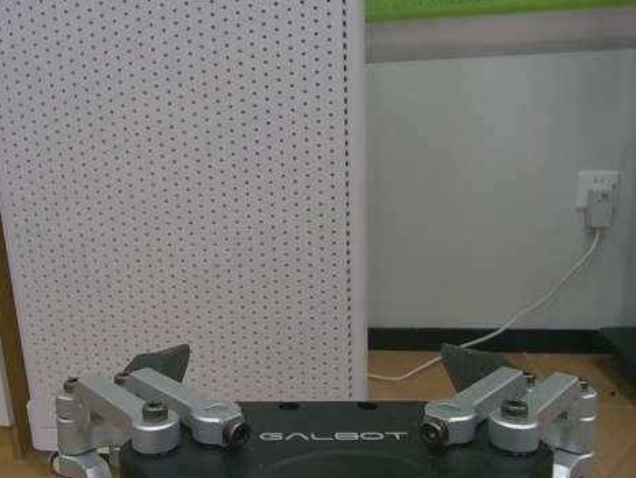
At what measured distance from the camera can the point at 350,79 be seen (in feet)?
2.318

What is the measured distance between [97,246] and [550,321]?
3.403 ft

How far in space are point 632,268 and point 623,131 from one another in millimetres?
312

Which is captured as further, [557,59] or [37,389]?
[557,59]

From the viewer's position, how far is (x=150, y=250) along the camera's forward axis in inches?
30.59

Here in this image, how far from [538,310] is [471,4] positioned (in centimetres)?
71.2

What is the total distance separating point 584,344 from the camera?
4.267ft

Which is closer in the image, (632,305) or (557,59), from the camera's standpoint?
(557,59)

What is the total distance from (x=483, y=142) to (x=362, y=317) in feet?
2.032

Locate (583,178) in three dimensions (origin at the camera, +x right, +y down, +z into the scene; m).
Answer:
(0.587, -0.135, 1.216)

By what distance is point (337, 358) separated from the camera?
795 millimetres

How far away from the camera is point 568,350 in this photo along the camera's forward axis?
1307mm

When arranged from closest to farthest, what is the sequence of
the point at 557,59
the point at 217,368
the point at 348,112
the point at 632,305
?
the point at 348,112, the point at 217,368, the point at 557,59, the point at 632,305

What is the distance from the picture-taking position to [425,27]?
46.06 inches

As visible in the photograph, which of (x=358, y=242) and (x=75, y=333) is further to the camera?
(x=75, y=333)

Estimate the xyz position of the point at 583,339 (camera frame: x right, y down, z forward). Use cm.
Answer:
(62.5, 23.7, 129.9)

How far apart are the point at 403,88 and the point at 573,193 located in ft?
1.472

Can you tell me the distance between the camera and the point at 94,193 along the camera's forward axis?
0.763m

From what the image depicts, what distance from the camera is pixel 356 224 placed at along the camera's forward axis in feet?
2.451

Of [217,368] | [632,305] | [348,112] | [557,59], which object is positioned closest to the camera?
[348,112]

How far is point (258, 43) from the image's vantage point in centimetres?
69.8

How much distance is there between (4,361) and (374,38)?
0.969 m

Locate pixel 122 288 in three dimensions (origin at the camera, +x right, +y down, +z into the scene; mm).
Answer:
(-295, 75, 795)
